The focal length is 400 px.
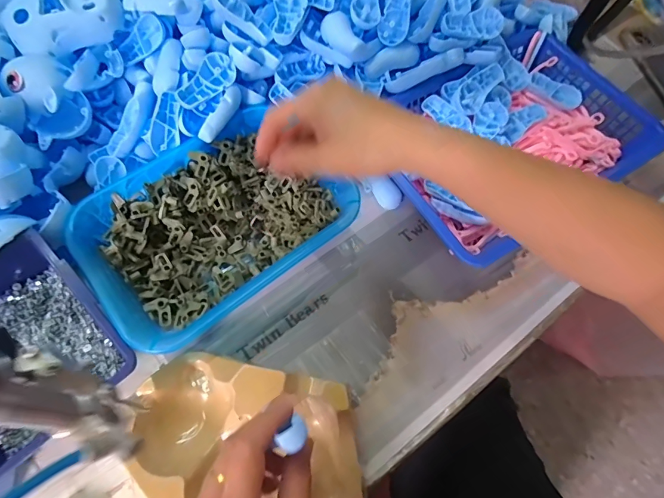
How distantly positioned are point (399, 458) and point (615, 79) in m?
0.602

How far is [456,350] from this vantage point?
0.396 metres

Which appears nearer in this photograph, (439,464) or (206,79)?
(206,79)

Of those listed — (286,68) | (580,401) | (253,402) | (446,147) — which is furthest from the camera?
(580,401)

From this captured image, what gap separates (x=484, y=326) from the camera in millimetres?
410

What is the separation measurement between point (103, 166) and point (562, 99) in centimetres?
53.2

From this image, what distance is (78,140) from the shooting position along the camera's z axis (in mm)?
445

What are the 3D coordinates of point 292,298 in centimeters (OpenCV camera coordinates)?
(-4.2, 5.2, 41.5)

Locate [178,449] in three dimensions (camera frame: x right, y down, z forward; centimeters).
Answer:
(-12.7, 16.5, 32.6)

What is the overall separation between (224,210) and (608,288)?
34.8 cm

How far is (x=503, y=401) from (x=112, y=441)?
19.31 inches

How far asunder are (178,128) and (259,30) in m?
0.133

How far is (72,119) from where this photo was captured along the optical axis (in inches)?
16.96

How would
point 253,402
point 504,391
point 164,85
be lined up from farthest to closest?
1. point 504,391
2. point 164,85
3. point 253,402

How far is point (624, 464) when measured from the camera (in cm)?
98.4

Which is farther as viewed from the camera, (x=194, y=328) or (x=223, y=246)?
(x=223, y=246)

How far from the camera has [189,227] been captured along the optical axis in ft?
1.363

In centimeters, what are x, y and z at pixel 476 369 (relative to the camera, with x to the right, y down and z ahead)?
(14.1, 11.7, 38.9)

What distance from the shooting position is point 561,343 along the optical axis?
1.073 m

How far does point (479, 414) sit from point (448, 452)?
0.208 ft

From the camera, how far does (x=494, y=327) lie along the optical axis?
1.342 ft

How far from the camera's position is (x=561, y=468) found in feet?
3.212

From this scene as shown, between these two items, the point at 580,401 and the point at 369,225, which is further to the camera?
the point at 580,401
